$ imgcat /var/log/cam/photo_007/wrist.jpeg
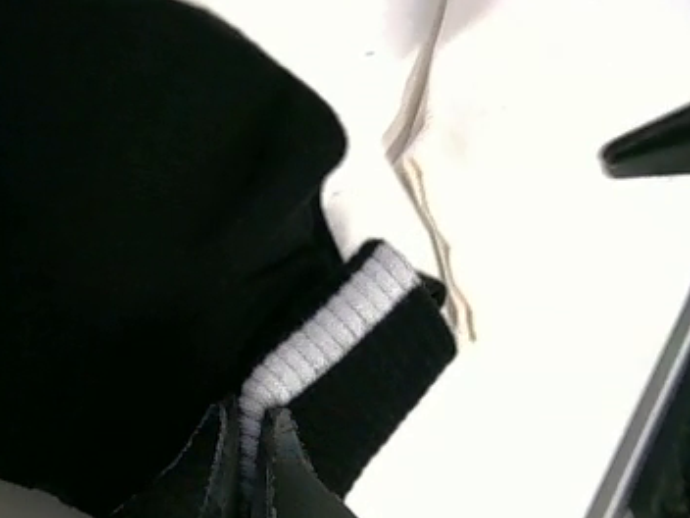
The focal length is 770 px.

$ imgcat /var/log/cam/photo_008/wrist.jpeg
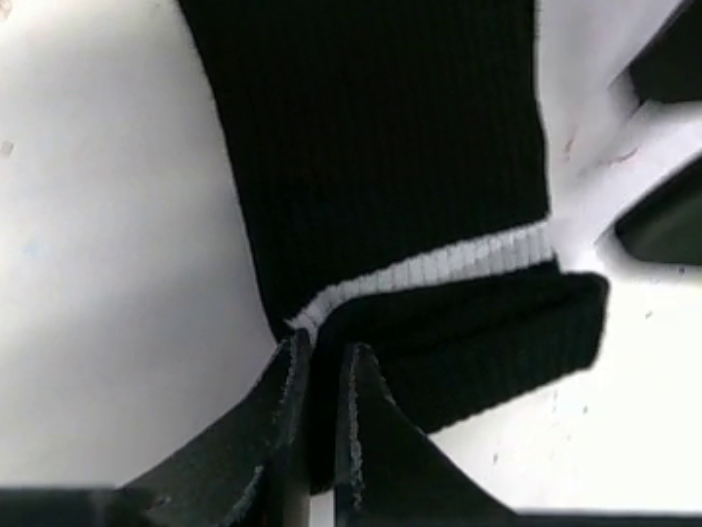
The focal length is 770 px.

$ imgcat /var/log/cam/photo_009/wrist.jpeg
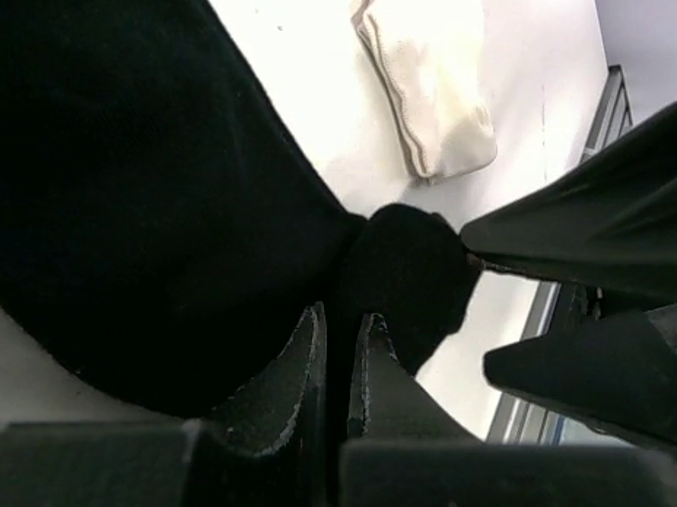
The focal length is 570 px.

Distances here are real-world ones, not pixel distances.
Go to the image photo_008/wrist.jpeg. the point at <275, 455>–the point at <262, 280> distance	64 mm
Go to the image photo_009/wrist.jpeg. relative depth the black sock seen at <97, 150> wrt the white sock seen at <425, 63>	-113 mm
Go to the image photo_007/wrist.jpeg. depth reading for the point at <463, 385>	237 mm
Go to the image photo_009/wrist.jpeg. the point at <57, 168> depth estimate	102 mm
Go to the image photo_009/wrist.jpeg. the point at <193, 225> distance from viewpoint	123 mm
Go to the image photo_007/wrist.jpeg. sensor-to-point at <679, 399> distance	380 mm
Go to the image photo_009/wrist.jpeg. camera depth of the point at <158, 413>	127 mm
